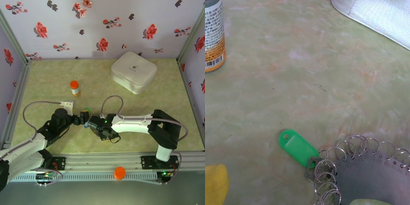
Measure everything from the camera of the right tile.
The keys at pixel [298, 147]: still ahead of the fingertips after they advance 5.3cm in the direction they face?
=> yes
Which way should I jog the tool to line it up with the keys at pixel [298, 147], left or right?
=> left
